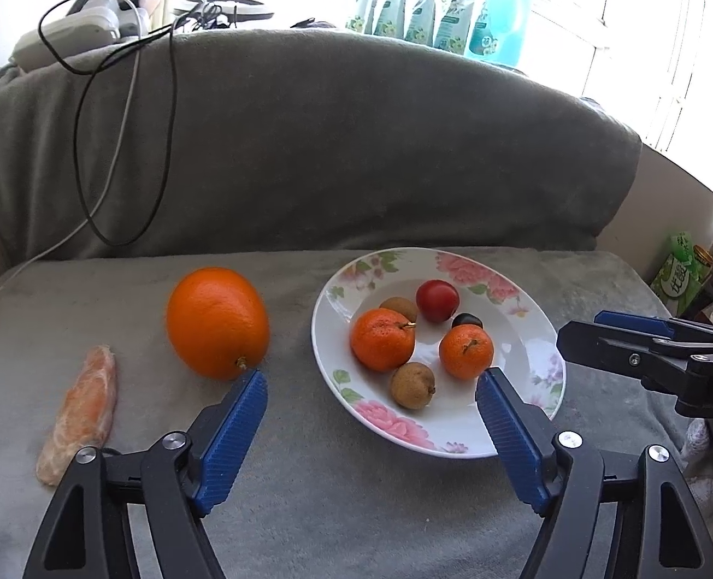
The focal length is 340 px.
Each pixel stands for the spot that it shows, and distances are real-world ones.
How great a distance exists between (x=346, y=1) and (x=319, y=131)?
1.538 feet

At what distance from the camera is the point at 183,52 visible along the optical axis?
18.0cm

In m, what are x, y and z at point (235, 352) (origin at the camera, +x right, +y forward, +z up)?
(-0.066, 0.171, -0.034)

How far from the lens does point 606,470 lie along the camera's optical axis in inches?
2.19

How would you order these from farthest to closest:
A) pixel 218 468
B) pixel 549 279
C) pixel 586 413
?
1. pixel 549 279
2. pixel 586 413
3. pixel 218 468

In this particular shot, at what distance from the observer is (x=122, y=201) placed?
244mm

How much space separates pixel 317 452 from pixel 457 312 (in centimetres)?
15.3

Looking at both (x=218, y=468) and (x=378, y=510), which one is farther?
(x=378, y=510)

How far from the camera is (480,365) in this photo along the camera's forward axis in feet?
0.652

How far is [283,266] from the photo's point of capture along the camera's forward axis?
28.2 cm

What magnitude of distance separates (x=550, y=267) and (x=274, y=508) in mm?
359

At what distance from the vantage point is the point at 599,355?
0.110m

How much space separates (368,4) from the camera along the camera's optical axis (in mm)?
455

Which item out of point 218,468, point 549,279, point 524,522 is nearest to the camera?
point 218,468

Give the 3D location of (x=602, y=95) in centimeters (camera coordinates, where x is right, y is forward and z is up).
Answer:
(105.4, 97.7, 84.3)

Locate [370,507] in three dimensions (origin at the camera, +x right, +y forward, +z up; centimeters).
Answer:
(0.6, 15.0, -11.5)

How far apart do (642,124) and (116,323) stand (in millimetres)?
1948

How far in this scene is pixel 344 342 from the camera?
210 millimetres

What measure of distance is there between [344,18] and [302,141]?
46.1cm

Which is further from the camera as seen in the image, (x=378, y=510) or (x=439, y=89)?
(x=439, y=89)

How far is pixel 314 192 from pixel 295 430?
0.666ft

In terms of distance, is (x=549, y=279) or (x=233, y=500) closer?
(x=233, y=500)

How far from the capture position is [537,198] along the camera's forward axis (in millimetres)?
346
